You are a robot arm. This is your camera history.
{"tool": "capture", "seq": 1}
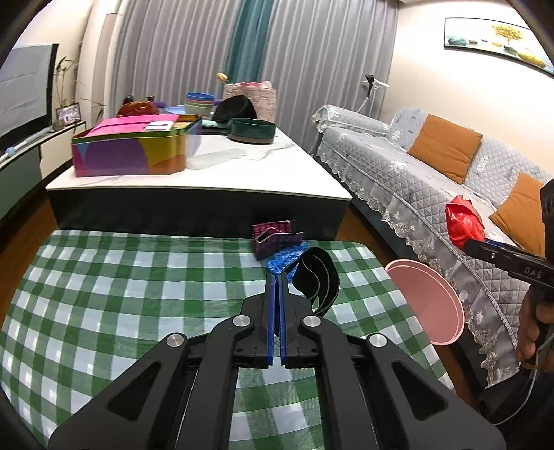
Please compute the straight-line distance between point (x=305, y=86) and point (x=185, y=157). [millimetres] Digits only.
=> 2013
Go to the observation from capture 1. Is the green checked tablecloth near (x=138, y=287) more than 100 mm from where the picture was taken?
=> yes
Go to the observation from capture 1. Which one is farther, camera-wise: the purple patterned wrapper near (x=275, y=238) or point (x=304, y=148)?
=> point (x=304, y=148)
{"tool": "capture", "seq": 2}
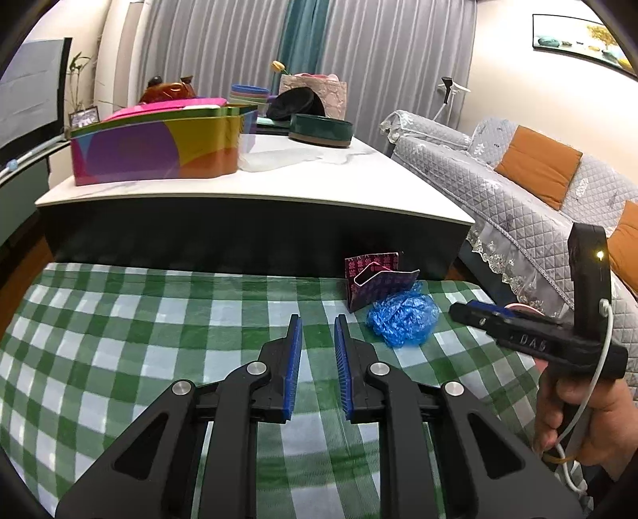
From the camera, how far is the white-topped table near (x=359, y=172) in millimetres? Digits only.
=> 334
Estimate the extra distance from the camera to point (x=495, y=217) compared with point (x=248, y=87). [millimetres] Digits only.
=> 105
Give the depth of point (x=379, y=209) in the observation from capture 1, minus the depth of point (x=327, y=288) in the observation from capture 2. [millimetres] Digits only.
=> 698
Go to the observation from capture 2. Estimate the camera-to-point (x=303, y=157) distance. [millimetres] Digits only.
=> 333
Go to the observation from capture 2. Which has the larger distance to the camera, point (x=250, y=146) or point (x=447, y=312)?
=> point (x=250, y=146)
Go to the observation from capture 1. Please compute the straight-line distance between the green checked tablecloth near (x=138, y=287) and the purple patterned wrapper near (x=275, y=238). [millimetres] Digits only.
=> 217
